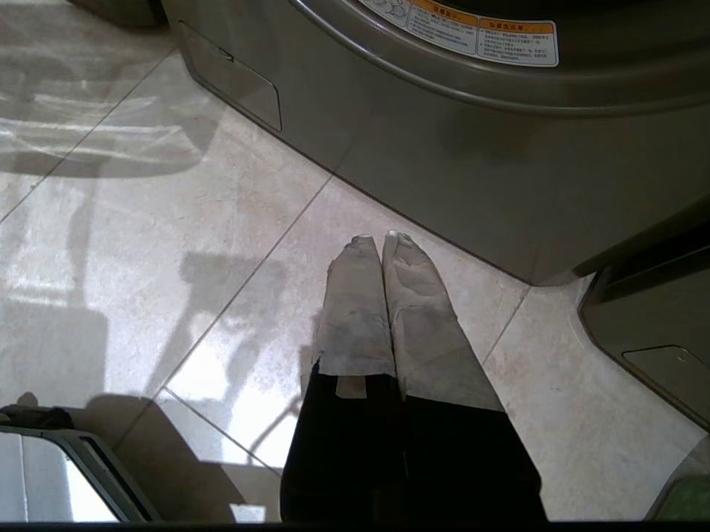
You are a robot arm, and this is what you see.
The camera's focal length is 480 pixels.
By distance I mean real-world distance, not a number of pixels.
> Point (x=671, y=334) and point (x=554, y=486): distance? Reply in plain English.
Around 24.6 centimeters, point to point.
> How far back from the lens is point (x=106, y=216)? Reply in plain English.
The camera is 67.6 centimeters from point (x=106, y=216).
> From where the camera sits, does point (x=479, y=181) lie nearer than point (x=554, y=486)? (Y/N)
Y
